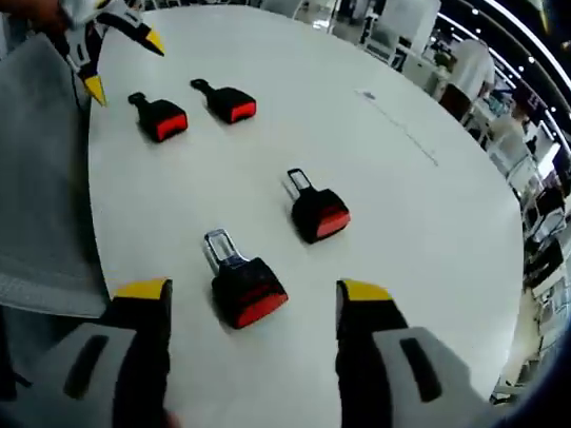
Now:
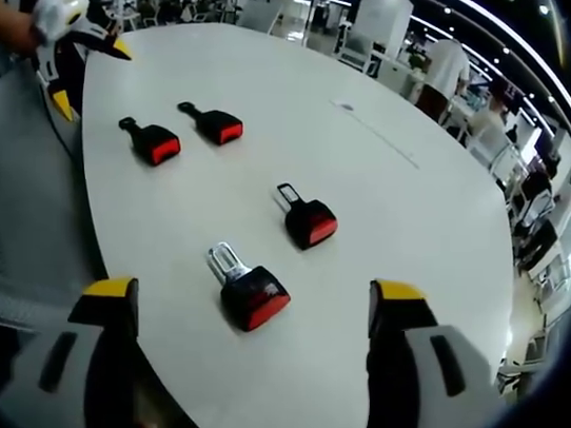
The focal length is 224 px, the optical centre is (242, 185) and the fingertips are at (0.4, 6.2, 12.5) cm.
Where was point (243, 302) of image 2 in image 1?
[235, 296]
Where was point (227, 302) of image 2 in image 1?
[217, 294]
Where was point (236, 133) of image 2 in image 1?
[249, 112]
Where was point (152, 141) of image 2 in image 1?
[158, 116]
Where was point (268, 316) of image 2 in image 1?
[261, 314]
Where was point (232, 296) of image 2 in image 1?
[224, 289]
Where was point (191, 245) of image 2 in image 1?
[188, 230]
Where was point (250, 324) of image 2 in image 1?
[240, 321]
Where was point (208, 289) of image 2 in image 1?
[199, 279]
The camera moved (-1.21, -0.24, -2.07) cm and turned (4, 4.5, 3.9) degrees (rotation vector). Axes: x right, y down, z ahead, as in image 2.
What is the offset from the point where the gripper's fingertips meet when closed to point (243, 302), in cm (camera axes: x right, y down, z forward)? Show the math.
In image 1: (235, 296)
Lens distortion: large, but it mostly cancels out here
Corrected for the turn = (235, 296) rotated by (-4, -4.5, -3.9) degrees = (225, 318)
Disparity in x = 225 - 243 = -18 px
Pixels from centre = 225 - 242 = -17 px
Depth = (focal length * move right - pixels from centre * move ahead) / disparity = (224 * (-1.21) - (-17) * (-2.07)) / (-18) = (-271.04 - 35.19) / (-18) = -306.23 / (-18) = 17.0 cm
Right of the camera ≈ 0.1 cm
Down from the camera ≈ 9.9 cm
From the fingertips = (right, down, depth) - fingertips = (0.1, 9.9, 17.0) - (0.4, 6.2, 12.5) = (-0.3, 3.7, 4.5) cm
Between the fingers? no
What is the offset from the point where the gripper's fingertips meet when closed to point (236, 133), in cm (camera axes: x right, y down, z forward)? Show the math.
In image 1: (249, 112)
Lens distortion: small
Corrected for the turn = (249, 112) rotated by (-4, -4.5, -3.9) degrees = (227, 129)
Disparity in x = 227 - 236 = -9 px, too small to triangulate
Estimated depth ≈ 34.2 cm
Right of the camera ≈ -0.9 cm
Down from the camera ≈ -8.1 cm
From the fingertips = (right, down, depth) - fingertips = (-0.9, -8.1, 34.2) - (0.4, 6.2, 12.5) = (-1.3, -14.3, 21.7) cm
Between the fingers? no
